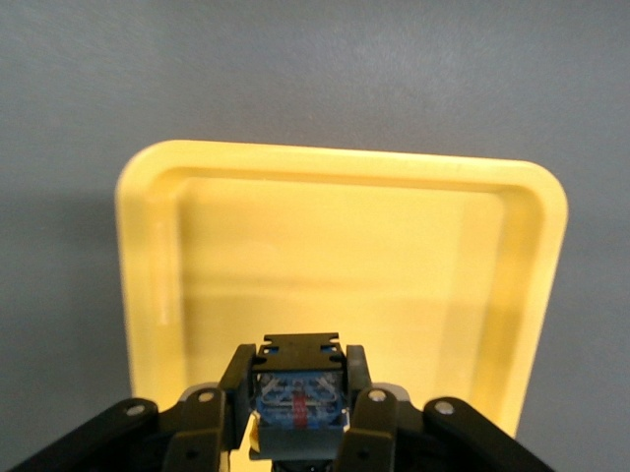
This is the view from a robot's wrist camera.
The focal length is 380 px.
Tell me the distance from the viewpoint to pixel [478, 108]. [millimeters] Tell me briefly.

Close to 242 mm.

What's the distance from my viewpoint to the point at [297, 397] in millimeters? Tell me briefly.

About 138 mm.

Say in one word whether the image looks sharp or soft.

Soft

What is the direct line distance between pixel [532, 442] and the point at [297, 397] in millimeters? Answer in a sentence.

My estimate is 286 mm.

Which is closer to where the photo was taken from, pixel [43, 437] or pixel [139, 303]? Tell me briefly.

pixel [139, 303]

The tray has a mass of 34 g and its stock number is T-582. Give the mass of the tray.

34 g

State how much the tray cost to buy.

Can't tell from the photo.

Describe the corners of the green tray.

The tray is yellow rather than green, and its visible corners are rounded.

